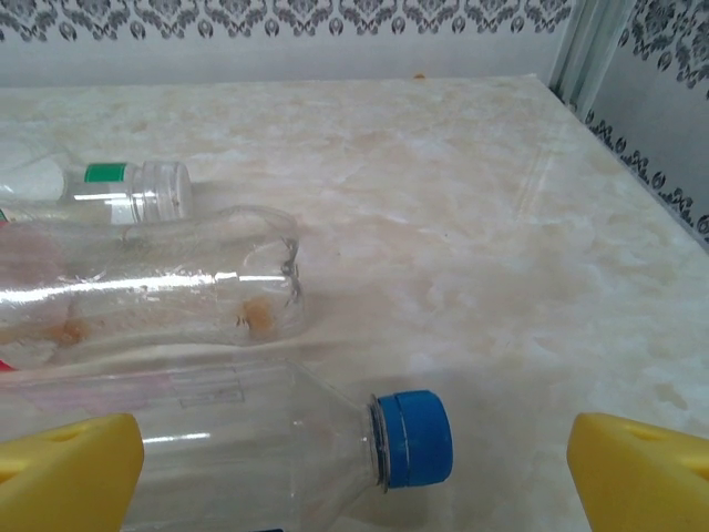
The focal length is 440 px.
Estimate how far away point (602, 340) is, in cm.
21.2
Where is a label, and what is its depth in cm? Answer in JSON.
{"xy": [104, 172], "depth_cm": 22.3}
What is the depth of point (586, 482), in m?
0.088
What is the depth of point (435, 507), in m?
0.158
